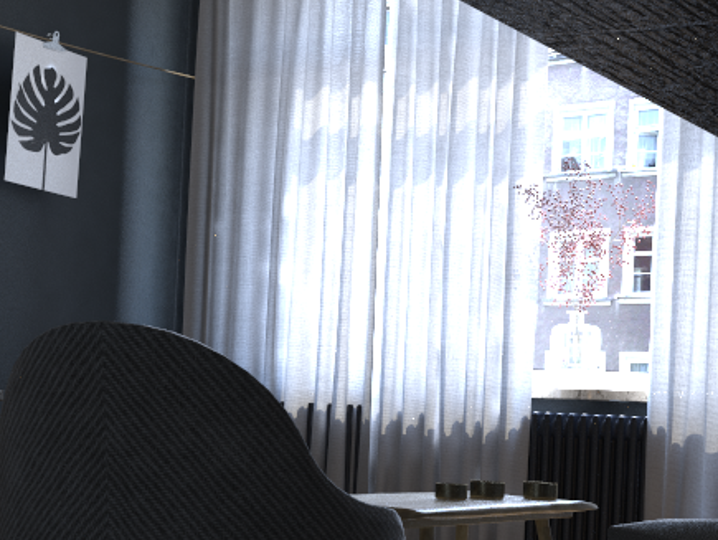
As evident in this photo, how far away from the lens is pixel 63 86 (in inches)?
226

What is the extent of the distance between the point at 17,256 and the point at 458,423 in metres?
1.82

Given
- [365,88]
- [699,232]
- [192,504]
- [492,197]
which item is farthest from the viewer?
[365,88]

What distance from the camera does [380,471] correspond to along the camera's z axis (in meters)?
5.61

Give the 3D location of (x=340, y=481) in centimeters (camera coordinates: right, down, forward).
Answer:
(-7, 83, 573)

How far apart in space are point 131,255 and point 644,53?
19.3ft

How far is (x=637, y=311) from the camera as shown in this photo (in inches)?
221

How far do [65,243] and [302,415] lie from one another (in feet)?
3.91

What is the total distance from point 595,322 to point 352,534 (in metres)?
3.81

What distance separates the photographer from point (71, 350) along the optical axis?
6.25 feet

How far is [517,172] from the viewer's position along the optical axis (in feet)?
17.9

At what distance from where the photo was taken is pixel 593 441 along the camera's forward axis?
5249 mm

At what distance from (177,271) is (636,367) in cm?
209

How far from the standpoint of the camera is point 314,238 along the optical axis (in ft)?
19.6

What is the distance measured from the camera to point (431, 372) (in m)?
5.54

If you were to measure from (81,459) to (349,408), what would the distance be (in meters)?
3.89

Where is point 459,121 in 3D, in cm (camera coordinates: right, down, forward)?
(37, -55, 561)

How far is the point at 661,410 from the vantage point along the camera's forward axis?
16.8 feet

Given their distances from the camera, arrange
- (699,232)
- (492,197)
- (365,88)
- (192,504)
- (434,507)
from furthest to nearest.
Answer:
(365,88), (492,197), (699,232), (434,507), (192,504)

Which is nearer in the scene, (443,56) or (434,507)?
(434,507)

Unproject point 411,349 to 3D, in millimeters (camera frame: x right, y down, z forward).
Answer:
(198, 303, 5605)

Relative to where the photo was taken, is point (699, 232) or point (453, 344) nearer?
point (699, 232)

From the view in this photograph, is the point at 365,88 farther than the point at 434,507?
Yes
